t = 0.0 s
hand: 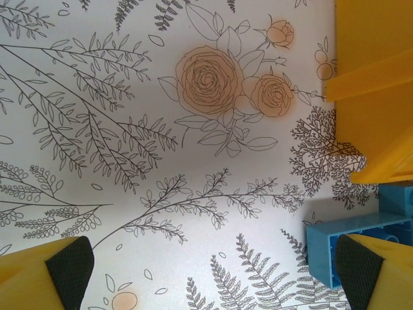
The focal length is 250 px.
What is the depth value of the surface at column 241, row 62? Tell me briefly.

Estimated at 15.0 cm.

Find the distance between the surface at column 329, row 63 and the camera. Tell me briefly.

Roughly 16.7 cm from the viewpoint.

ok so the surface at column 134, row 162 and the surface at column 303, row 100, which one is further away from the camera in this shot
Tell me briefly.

Looks like the surface at column 303, row 100.

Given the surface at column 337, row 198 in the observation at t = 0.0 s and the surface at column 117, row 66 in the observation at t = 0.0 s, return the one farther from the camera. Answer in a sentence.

The surface at column 337, row 198 in the observation at t = 0.0 s lies farther out.

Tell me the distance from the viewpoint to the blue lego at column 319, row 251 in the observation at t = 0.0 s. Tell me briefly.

Maybe 14.6 cm.

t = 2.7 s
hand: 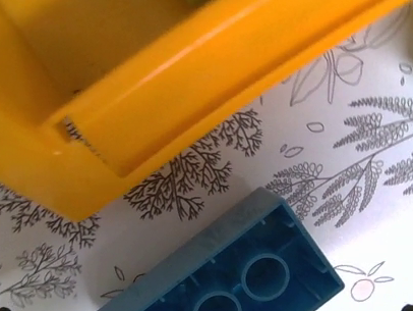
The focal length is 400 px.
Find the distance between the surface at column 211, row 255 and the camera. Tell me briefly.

Its depth is about 10.0 cm.

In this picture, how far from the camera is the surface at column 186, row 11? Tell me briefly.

I'd say 11.3 cm.

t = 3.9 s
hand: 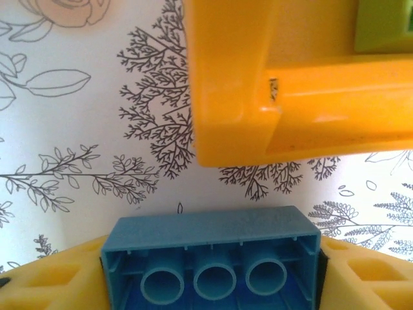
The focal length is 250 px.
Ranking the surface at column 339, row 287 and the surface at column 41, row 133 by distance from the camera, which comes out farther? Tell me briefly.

Looks like the surface at column 41, row 133.

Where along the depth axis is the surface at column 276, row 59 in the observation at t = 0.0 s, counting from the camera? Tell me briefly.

Estimated at 15.6 cm.

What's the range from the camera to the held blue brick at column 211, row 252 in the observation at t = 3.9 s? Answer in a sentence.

The held blue brick at column 211, row 252 in the observation at t = 3.9 s sits about 7.8 cm away.

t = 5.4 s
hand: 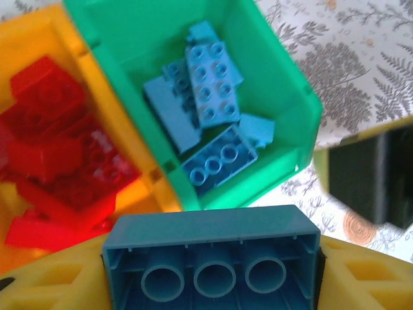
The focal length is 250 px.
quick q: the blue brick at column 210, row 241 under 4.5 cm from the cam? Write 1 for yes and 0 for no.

0

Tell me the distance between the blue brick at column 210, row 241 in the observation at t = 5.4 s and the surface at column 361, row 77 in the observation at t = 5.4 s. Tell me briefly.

It's about 30.3 cm.

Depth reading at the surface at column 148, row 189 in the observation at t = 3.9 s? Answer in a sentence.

The camera is 9.1 cm from the surface at column 148, row 189 in the observation at t = 3.9 s.

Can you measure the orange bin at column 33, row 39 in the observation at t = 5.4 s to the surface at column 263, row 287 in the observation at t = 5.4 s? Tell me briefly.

Estimated: 18.5 cm.

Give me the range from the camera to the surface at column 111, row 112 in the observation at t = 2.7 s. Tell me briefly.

The depth is 7.2 cm.

